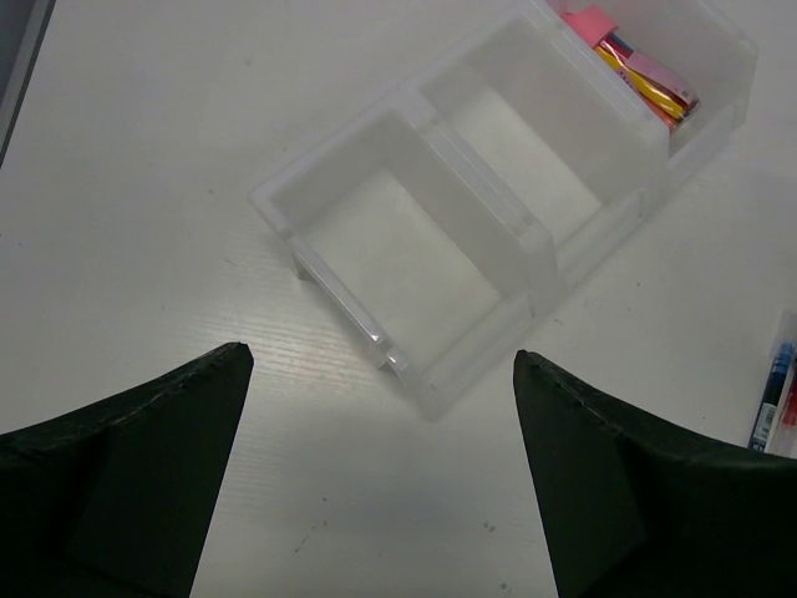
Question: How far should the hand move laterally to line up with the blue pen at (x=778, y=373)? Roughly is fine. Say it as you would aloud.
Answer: right by three hundred fourteen millimetres

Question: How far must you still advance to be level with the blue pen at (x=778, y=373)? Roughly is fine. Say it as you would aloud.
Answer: one hundred twenty-seven millimetres

